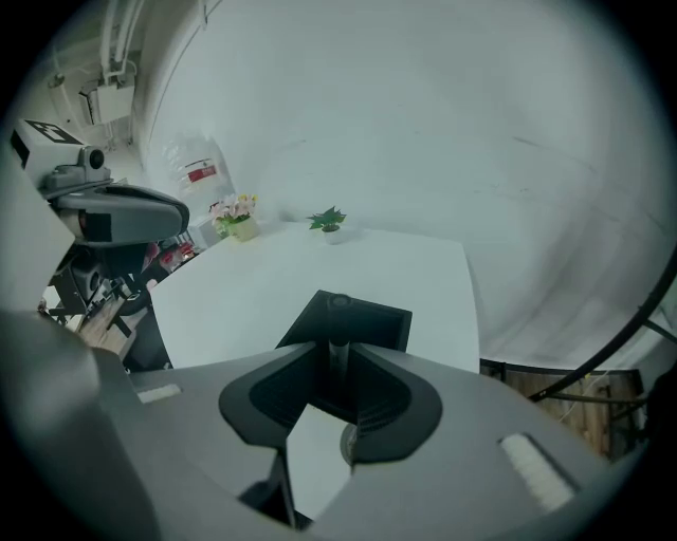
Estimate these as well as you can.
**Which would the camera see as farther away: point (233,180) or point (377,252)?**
Point (233,180).

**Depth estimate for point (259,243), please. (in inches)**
21.6 inches.

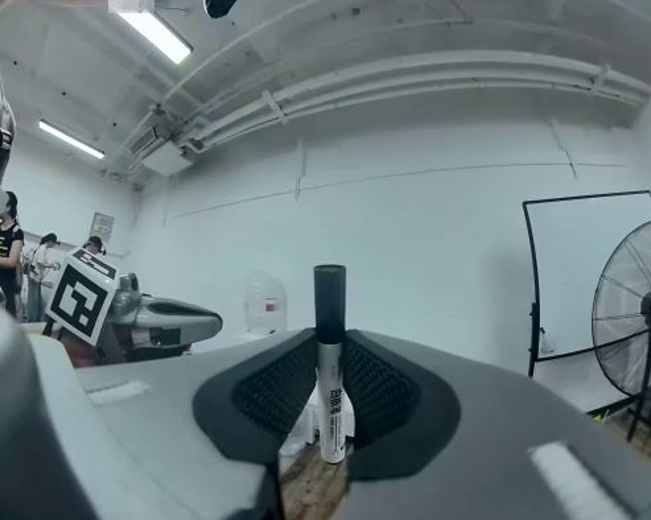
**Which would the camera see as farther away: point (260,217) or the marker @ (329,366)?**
Point (260,217).

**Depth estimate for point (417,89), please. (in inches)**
40.5 inches.

